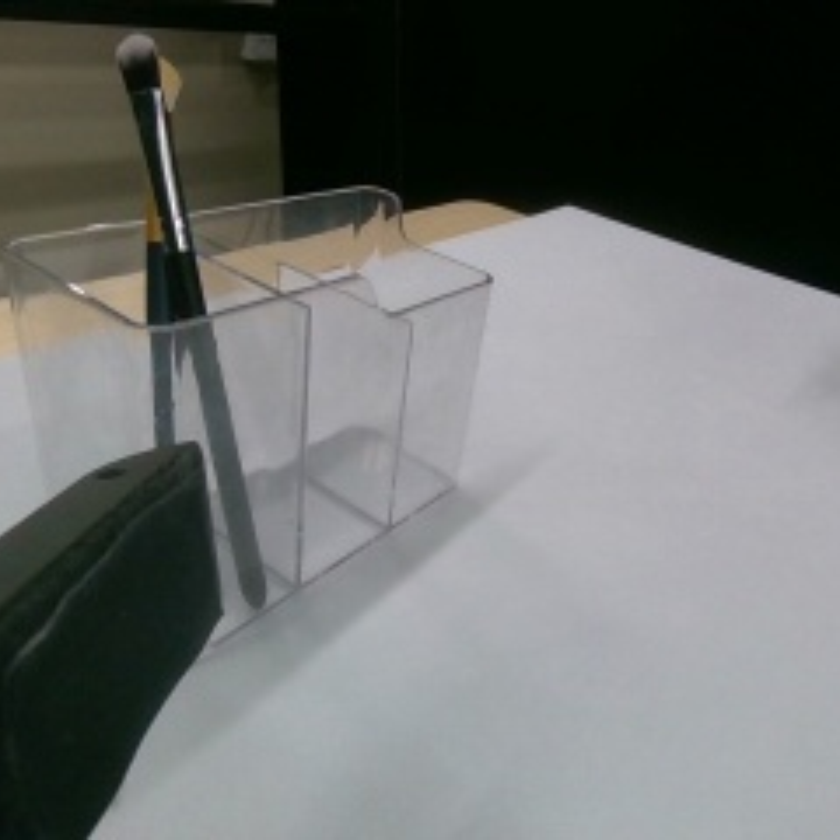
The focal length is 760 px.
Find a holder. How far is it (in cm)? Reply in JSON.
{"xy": [327, 362], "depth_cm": 19.9}
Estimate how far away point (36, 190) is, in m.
1.414
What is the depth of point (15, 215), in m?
1.400
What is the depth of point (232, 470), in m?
0.186
